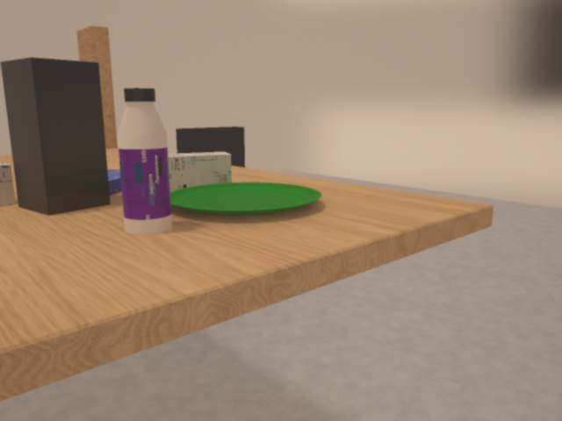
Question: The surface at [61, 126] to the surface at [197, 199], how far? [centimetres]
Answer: Approx. 19 centimeters

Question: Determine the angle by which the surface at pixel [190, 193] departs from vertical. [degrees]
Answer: Approx. 68°

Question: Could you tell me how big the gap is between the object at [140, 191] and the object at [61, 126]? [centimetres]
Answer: Approx. 12 centimeters

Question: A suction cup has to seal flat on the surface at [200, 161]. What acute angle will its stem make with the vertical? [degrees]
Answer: Approx. 90°

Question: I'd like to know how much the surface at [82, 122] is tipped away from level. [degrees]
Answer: Approx. 90°

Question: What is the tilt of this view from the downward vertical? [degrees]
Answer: Approx. 78°

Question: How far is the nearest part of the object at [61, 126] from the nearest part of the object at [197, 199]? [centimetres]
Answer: Approx. 8 centimeters

